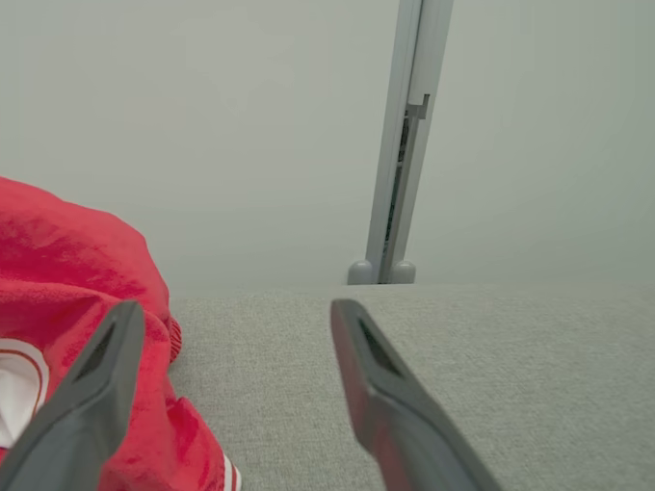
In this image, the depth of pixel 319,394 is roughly 29.2 cm.
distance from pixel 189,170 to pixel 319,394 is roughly 49.5 cm
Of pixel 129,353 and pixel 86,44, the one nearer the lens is pixel 129,353.
